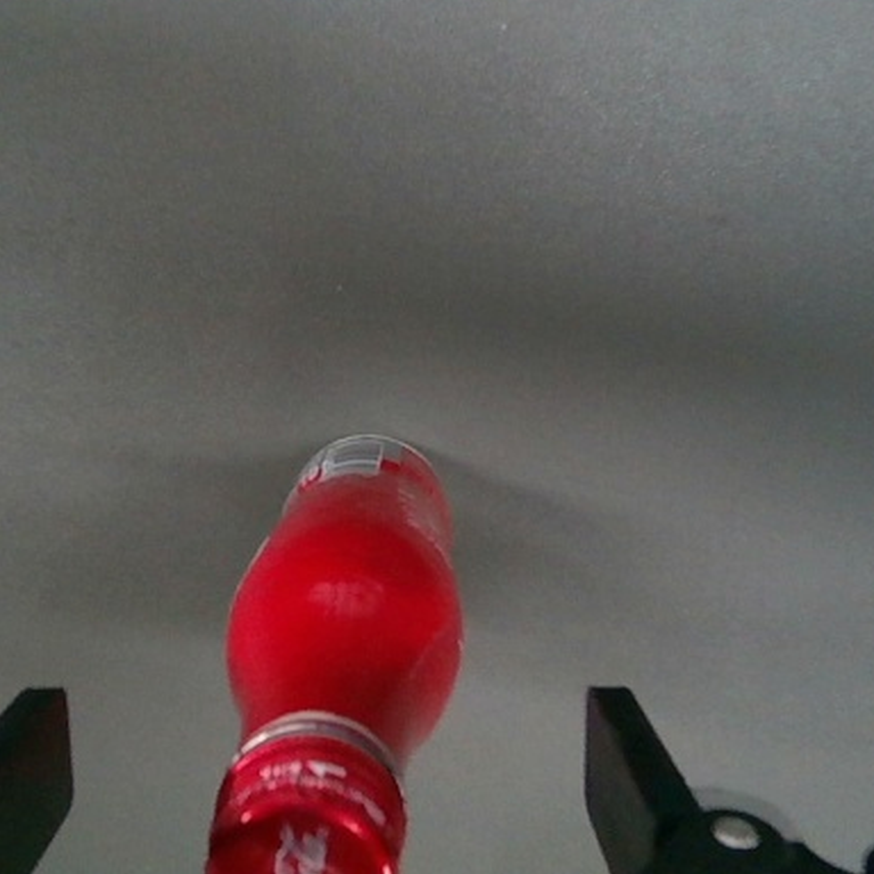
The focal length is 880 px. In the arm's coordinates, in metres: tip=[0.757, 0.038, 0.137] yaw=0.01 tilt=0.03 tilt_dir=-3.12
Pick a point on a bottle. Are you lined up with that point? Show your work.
Bottle: at (344, 640)
Where the gripper would land: (317, 705)
Error right in the picture ≈ 0.005 m
Error up in the picture ≈ 0.011 m
Picture right, in the arm's axes = (cos(yaw), sin(yaw)) = (cos(0.01), sin(0.01)) = (1.000, 0.010)
Picture up, in the arm's axes = (-sin(yaw), cos(yaw)) = (-0.010, 1.000)
Move = error right × picture right + error up × picture up = 0.005 × (1.000, 0.010) + 0.011 × (-0.010, 1.000) = (0.005, 0.011) m
New position = tip + move = (0.757, 0.038) + (0.005, 0.011) = (0.762, 0.049) m
Length of the move = √(0.005² + 0.011²) = 0.012 m
Lined up (within 0.02 m)? 0.012 < 0.02, so yes
